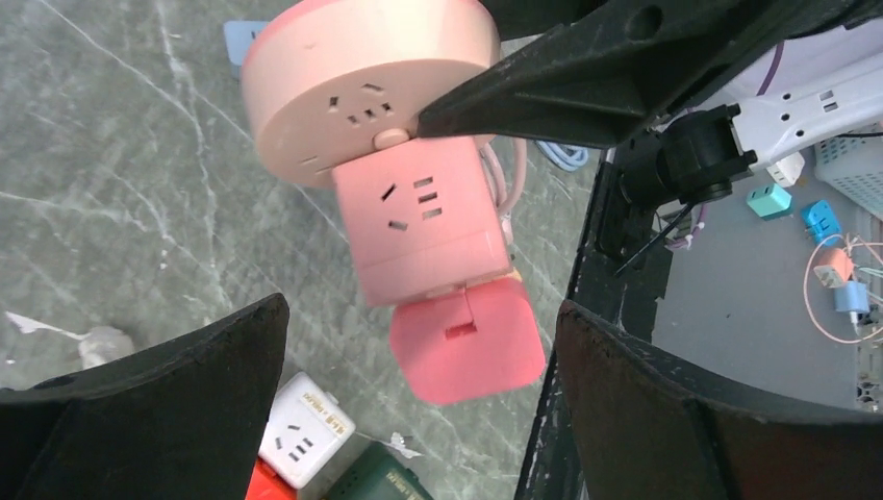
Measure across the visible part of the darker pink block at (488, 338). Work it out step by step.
Real span ~ 6.6 cm
Edges: (399, 364), (537, 324)
Span in the image = sqrt((537 - 399)**2 + (364 - 324)**2) = 144 px
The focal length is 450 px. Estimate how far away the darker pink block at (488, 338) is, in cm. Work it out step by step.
Distance from the camera = focal length * real span / span in the image = 450 * 6.6 / 144 = 20.6 cm
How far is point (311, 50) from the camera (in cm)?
13.0
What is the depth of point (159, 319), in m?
0.34
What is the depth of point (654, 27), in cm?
11.8
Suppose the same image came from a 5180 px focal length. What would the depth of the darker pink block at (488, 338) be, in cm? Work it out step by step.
Distance from the camera = focal length * real span / span in the image = 5180 * 6.6 / 144 = 237.4 cm
